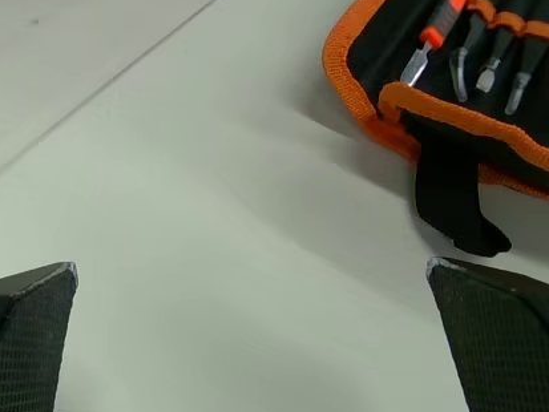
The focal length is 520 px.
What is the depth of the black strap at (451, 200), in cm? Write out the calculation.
Physical size ~ 2.3 cm
Opposite edges: (418, 215), (477, 190)
Apparent size = sqrt((477 - 418)**2 + (215 - 190)**2) = 64 px
Depth = focal length * physical size / apparent size = 520 * 2.3 / 64 = 18.7 cm
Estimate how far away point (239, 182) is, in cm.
19.0
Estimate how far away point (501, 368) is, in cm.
7.7
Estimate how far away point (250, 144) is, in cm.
20.1
